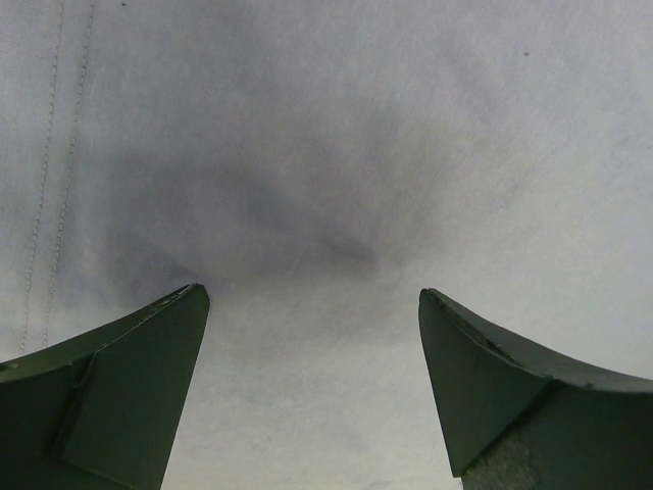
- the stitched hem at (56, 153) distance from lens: 4.6 inches
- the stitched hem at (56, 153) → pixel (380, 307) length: 5.2 inches
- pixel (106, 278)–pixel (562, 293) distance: 8.3 inches
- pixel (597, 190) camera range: 7.0 inches
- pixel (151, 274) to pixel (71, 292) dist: 1.1 inches
